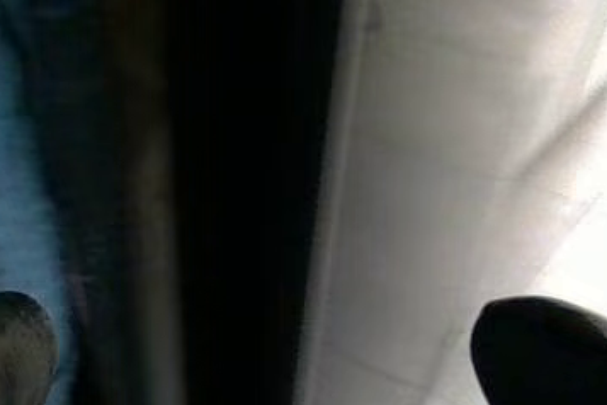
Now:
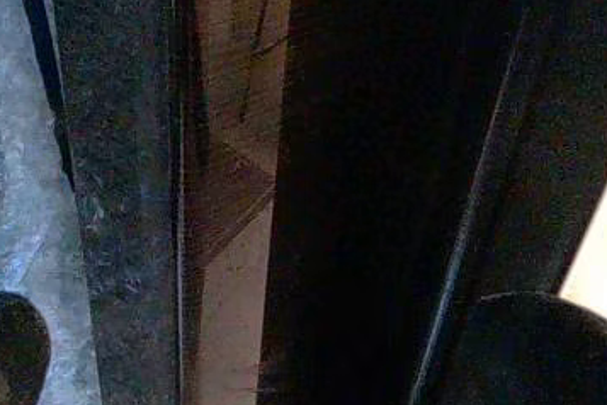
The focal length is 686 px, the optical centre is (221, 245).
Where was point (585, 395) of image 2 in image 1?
on the gripper
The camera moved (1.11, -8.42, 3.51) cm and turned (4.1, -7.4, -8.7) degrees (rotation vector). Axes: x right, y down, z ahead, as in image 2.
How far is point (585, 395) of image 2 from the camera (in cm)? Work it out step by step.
Match in image 1: it moves with the camera, so can't triangulate
Depth by eye ≈ 8.0 cm
